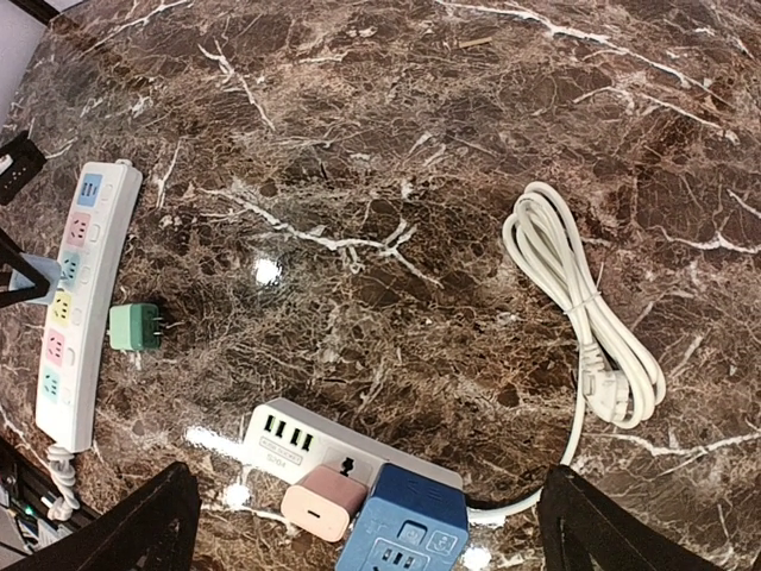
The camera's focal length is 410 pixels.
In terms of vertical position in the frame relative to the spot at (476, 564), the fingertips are further up.
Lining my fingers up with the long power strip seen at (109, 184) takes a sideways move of 256 millimeters left.
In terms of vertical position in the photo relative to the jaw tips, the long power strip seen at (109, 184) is further up.
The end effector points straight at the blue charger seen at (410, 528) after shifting 21 millimeters right and 107 millimeters down.
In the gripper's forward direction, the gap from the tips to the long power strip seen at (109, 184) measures 283 millimeters.
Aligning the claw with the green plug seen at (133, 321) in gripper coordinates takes 206 millimeters left and 76 millimeters down.
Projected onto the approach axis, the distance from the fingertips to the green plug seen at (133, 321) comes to 208 millimeters.
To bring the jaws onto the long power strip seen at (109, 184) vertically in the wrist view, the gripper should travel 32 millimeters up.
